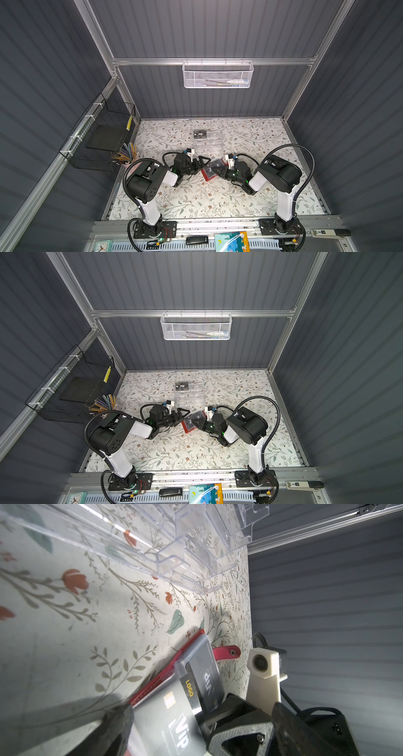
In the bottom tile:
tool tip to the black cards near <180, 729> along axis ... 0.9 centimetres
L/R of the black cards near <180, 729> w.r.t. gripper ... left
